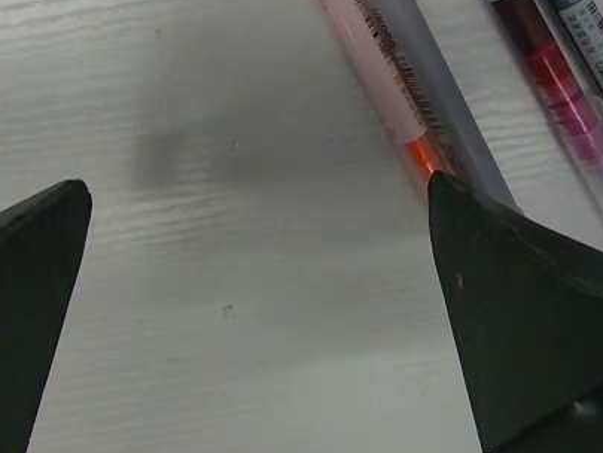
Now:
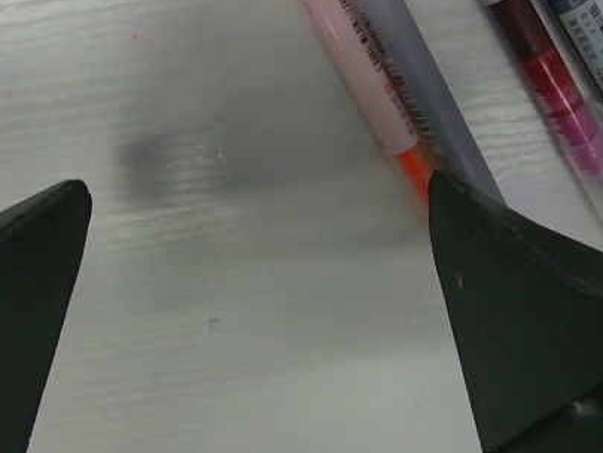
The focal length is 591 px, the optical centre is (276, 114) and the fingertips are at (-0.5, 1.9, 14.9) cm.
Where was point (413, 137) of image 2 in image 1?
[421, 127]
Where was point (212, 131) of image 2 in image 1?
[228, 122]
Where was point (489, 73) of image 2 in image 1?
[493, 67]
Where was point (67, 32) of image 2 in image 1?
[94, 26]
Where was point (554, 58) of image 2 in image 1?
[554, 52]
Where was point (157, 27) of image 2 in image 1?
[179, 22]
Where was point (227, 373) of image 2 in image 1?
[238, 360]
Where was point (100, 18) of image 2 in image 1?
[126, 14]
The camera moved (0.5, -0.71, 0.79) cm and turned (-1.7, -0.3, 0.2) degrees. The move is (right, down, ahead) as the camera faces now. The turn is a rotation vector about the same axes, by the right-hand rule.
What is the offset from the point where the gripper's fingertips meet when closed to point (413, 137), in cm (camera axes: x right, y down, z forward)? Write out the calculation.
Same point in image 1: (421, 127)
Lens distortion: small
Corrected for the turn = (421, 127) rotated by (1.7, 0.3, -0.2) degrees = (424, 109)
Disparity in y = 109 - 137 = -28 px
Pixels from centre = 109 - 114 = -5 px
Depth = (focal length * move down - pixels from centre * move ahead) / disparity = (591 * (-0.71) - (-5) * 0.79) / (-28) = (-419.61 - (-3.95)) / (-28) = -415.66 / (-28) = 14.8 cm
Right of the camera = (x - centre x) * depth / focal length = (413 - 276) * 14.8 / 591 = 3.4 cm
Down from the camera = (y - centre y) * depth / focal length = (137 - 114) * 14.8 / 591 = 0.6 cm
Offset = (right, down, depth) - fingertips = (3.4, 0.6, 14.8) - (-0.5, 1.9, 14.9) = (3.9, -1.3, -0.1) cm
Between the fingers? maybe
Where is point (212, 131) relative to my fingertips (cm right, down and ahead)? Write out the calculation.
Same point in image 1: (228, 122)
Lens distortion: small
Corrected for the turn = (228, 122) rotated by (1.7, 0.3, -0.2) degrees = (231, 105)
Disparity in y = 105 - 131 = -26 px
Pixels from centre = 105 - 114 = -9 px
Depth = (focal length * move down - pixels from centre * move ahead) / disparity = (591 * (-0.71) - (-9) * 0.79) / (-26) = (-419.61 - (-7.11)) / (-26) = -412.5 / (-26) = 15.9 cm
Right of the camera = (x - centre x) * depth / focal length = (212 - 276) * 15.9 / 591 = -1.7 cm
Down from the camera = (y - centre y) * depth / focal length = (131 - 114) * 15.9 / 591 = 0.5 cm
Offset = (right, down, depth) - fingertips = (-1.7, 0.5, 15.9) - (-0.5, 1.9, 14.9) = (-1.2, -1.4, 1.0) cm
Between the fingers? no
